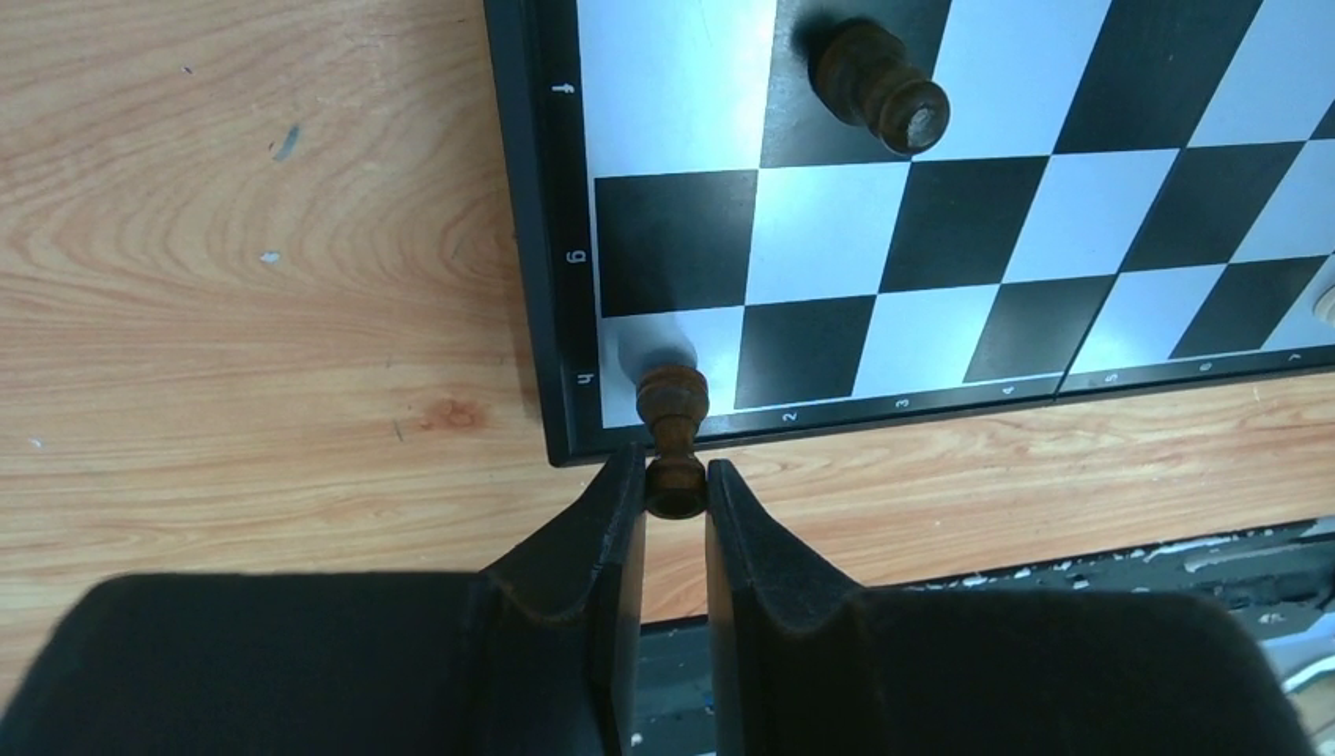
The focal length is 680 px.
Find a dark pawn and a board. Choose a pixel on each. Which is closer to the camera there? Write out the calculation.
Dark pawn: pixel (874, 90), depth ≈ 10.7 cm
Board: pixel (1087, 255), depth ≈ 16.1 cm
Comparison: 10.7 < 16.1
Closer: dark pawn
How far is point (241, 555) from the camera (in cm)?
19.4
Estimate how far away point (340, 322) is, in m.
0.152
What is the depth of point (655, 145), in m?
0.123
